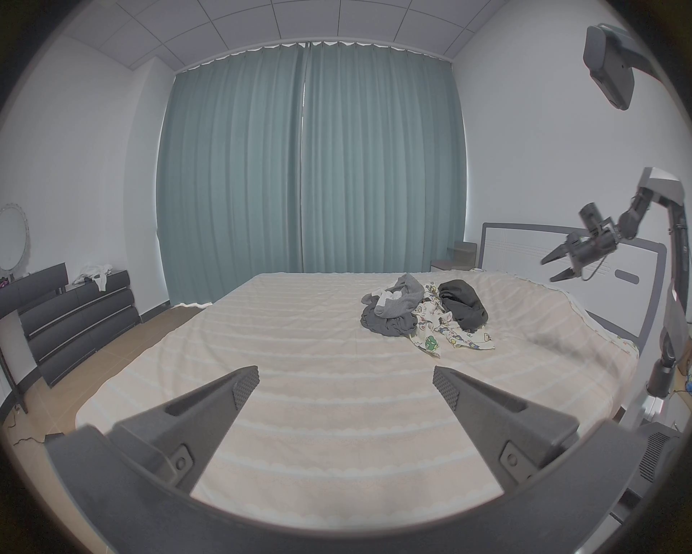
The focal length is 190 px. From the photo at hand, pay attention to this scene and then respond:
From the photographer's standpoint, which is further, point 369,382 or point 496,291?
point 496,291

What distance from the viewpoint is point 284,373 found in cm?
42.5

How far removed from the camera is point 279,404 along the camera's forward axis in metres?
0.329

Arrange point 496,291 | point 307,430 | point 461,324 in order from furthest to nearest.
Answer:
1. point 496,291
2. point 461,324
3. point 307,430

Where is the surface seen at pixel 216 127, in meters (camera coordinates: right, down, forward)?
(-1.273, -1.472, 1.290)

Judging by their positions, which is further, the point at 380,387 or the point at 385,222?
the point at 385,222

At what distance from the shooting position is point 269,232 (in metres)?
1.611

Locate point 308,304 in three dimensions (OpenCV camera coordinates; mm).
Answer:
(-176, 131, 864)

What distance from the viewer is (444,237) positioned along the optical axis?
1.807 meters

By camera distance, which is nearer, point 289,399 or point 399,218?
point 289,399

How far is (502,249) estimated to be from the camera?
4.006ft

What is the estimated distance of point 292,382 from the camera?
15.51 inches

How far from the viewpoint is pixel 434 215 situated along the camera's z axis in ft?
5.654

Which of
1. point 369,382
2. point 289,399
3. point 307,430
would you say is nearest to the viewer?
point 307,430

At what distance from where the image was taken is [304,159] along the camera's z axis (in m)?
1.463

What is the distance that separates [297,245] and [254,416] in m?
1.495

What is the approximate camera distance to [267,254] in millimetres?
1663

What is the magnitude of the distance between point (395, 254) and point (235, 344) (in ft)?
5.057

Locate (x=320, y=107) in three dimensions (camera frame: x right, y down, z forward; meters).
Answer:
(-0.232, -1.561, 1.345)

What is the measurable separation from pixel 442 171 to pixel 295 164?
1.423m

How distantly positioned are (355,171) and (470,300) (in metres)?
1.420

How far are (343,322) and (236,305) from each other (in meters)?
0.545

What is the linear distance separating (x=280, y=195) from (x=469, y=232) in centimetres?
187.6
